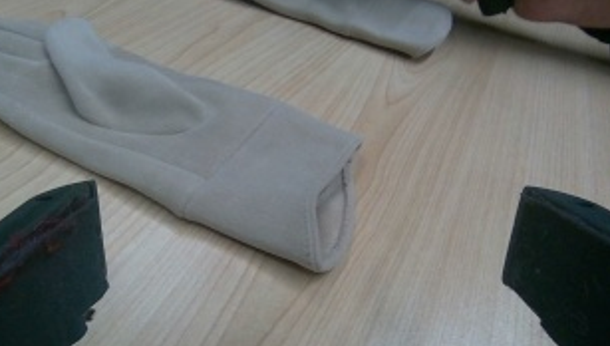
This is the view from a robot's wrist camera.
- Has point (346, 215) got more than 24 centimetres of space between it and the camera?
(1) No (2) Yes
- 1
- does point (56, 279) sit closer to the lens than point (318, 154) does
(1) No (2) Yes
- 2
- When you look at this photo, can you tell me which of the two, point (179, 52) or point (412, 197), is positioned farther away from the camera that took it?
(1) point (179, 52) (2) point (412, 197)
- 1
